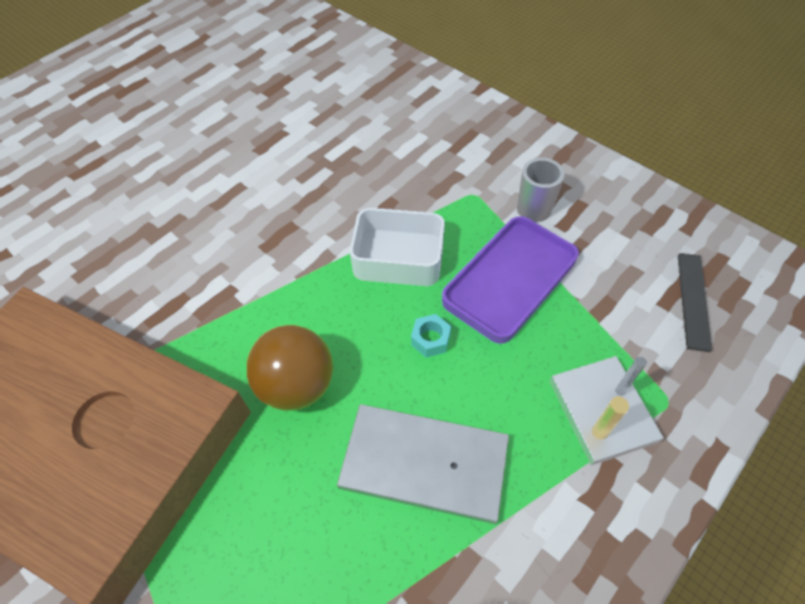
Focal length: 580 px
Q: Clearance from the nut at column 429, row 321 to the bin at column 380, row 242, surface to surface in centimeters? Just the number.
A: 3.4
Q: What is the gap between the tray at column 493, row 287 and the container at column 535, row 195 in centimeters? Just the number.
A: 0.6
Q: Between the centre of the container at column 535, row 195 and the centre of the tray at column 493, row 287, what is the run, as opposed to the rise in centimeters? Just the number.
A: 7.8
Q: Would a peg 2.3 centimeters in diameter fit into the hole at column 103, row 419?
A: Yes.
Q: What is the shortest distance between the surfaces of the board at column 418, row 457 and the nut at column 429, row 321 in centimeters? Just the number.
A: 4.8
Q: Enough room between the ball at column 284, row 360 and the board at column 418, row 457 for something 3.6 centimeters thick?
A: No.
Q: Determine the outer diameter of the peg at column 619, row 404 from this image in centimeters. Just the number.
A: 1.1
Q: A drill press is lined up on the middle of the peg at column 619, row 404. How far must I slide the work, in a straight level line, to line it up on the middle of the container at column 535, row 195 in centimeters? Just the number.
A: 20.1
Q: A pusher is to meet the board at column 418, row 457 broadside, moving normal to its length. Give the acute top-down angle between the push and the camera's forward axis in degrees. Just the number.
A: 13
